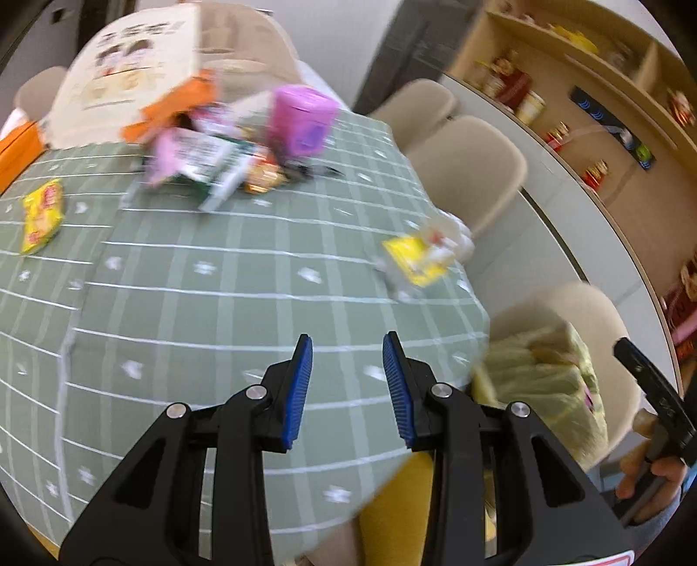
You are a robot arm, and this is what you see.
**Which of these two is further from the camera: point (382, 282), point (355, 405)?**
Point (382, 282).

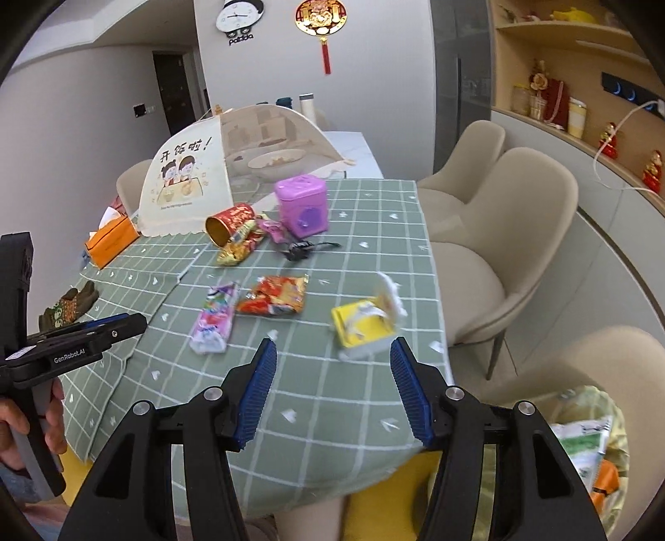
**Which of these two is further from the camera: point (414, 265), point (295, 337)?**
Point (414, 265).

